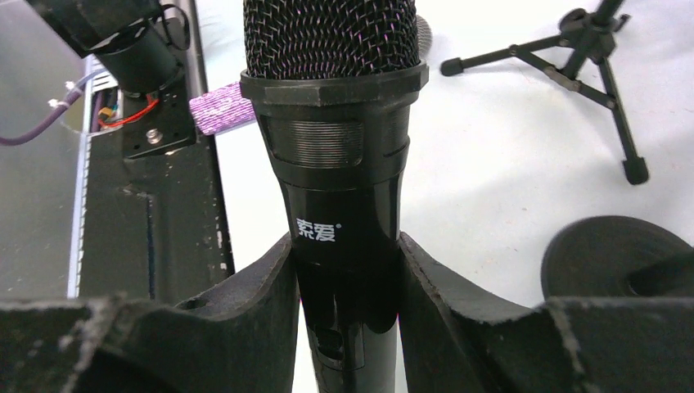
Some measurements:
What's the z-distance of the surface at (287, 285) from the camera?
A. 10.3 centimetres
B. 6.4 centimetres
A.
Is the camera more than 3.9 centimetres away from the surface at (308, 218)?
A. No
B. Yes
B.
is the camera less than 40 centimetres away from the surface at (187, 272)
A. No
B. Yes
B.
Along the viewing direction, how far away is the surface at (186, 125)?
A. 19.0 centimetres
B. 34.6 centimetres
B.
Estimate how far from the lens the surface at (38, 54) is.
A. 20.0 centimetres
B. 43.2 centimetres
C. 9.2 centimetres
B.
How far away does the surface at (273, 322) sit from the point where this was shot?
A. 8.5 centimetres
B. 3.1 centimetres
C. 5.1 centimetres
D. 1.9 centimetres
A.
